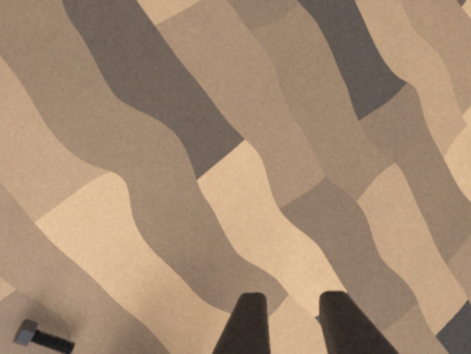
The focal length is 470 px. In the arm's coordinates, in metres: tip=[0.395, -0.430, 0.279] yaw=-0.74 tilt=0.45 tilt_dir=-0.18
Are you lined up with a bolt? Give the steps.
Bolt: at (41, 338)
Where the gripper would land: (147, 200)
Offset right in the image ≈ -0.063 m
Offset up in the image ≈ -0.071 m
Image right, in the arm's axes = (cos(yaw), sin(yaw)) = (cos(-0.74), sin(-0.74)) = (0.738, -0.674)
Image up, in the arm's axes = (-sin(yaw), cos(yaw)) = (0.674, 0.738)
Move = offset right * image right + offset up * image up = -0.063 * (0.738, -0.674) + (-0.071) * (0.674, 0.738) = (-0.094, -0.010) m
Goal = tip + move = (0.395, -0.430) + (-0.094, -0.010) = (0.301, -0.440) m
Distance to move = sqrt((-0.094)^2 + (-0.010)^2) = 0.095 m
Lined up (within 0.02 m)? 0.095 >= 0.02, so no
